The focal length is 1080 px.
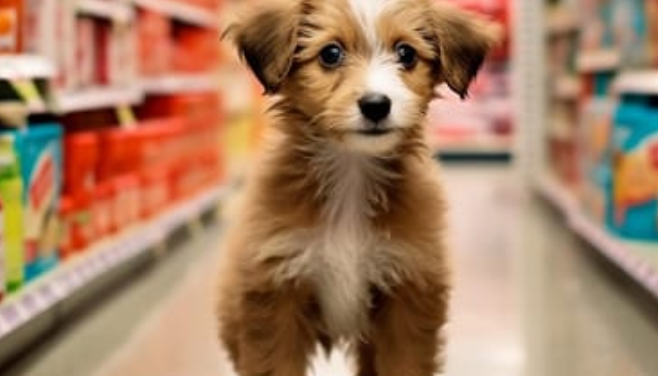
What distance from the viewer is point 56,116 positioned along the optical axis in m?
4.19

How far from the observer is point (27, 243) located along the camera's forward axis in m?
3.30

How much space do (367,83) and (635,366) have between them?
5.10ft

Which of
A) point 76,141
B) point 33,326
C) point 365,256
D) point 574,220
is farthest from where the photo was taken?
point 574,220

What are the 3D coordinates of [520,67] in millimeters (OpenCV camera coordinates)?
(1395, -877, 7814)

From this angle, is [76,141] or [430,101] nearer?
[430,101]

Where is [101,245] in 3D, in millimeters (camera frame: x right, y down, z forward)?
(-845, 214, 4055)

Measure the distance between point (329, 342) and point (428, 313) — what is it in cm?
24

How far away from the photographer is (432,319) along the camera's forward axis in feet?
6.99

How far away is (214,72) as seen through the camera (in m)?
6.88

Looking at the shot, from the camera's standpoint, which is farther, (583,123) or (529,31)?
(529,31)

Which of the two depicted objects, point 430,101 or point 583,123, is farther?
point 583,123

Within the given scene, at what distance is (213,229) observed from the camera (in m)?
6.22

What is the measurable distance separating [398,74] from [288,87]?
237mm

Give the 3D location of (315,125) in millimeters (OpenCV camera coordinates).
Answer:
(-26, -122, 2090)

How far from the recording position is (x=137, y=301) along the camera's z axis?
13.6ft

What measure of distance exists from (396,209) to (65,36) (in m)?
2.02

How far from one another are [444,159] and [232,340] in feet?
29.0

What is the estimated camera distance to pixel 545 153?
7.57 m

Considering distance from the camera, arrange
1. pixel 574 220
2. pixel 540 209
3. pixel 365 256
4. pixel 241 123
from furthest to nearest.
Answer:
1. pixel 241 123
2. pixel 540 209
3. pixel 574 220
4. pixel 365 256

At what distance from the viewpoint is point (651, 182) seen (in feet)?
12.8

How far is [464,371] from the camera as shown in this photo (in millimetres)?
3053

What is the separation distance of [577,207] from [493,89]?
18.9 feet
